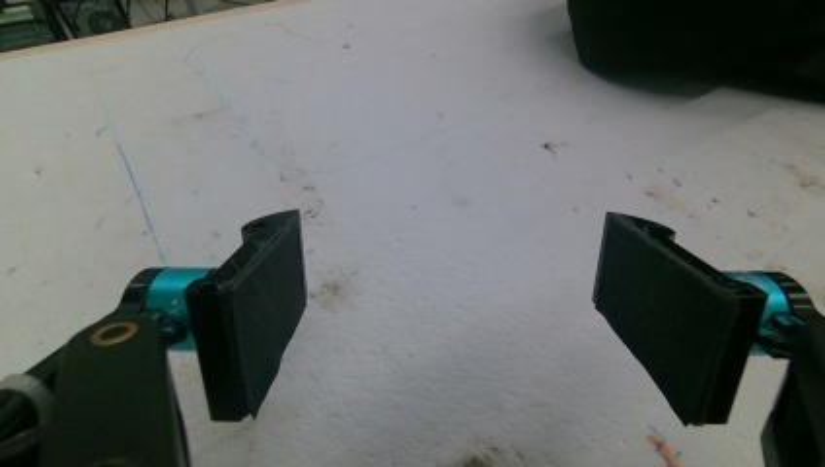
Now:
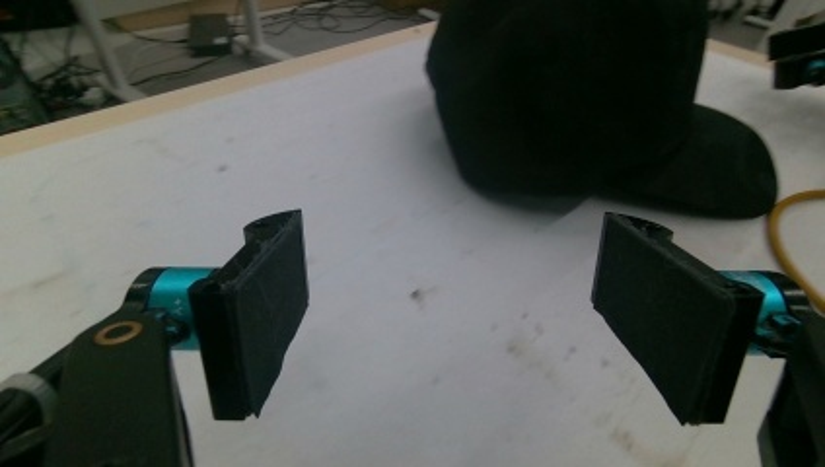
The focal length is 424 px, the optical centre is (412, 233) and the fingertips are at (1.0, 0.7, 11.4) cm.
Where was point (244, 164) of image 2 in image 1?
[365, 44]
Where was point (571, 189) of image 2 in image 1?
[705, 74]
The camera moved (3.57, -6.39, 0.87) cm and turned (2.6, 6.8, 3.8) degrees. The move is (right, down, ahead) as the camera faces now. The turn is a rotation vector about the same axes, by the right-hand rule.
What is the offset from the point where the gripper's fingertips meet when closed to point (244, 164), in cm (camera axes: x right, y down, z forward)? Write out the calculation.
In image 1: (365, 44)
Lens distortion: small
Without the rotation = (365, 44) rotated by (-2.6, -6.8, -3.8) degrees = (303, 68)
Shift in y = 68 - 164 = -96 px
Pixels from centre = 68 - 233 = -165 px
Depth = (focal length * move down - pixels from centre * move ahead) / shift = (424 * (-6.39) - (-165) * 0.87) / (-96) = (-2709.36 - (-143.55)) / (-96) = -2565.81 / (-96) = 26.7 cm
Right of the camera = (x - centre x) * depth / focal length = (244 - 412) * 26.7 / 424 = -10.6 cm
Down from the camera = (y - centre y) * depth / focal length = (164 - 233) * 26.7 / 424 = -4.3 cm
From the fingertips = (right, down, depth) - fingertips = (-10.6, -4.3, 26.7) - (1.0, 0.7, 11.4) = (-11.6, -5.0, 15.3) cm
If I closed now, would that point be between the fingertips? no
